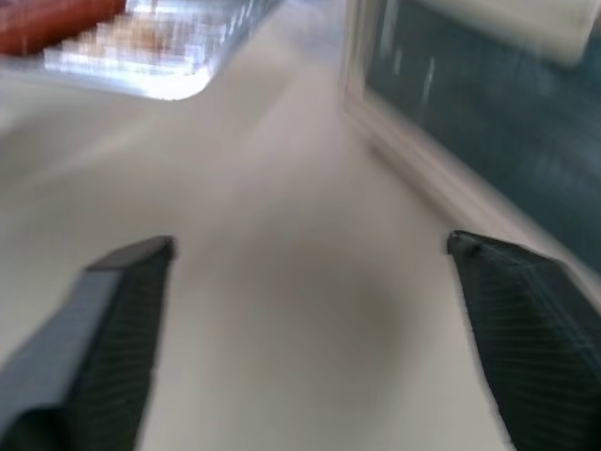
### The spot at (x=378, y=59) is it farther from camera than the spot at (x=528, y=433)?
yes

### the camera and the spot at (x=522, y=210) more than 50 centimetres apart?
no

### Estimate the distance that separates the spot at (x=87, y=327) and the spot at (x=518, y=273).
6.5 centimetres

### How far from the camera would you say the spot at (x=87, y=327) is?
6.4 centimetres

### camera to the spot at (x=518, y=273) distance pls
7.6 centimetres

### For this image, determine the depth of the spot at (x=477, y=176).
29.4 centimetres

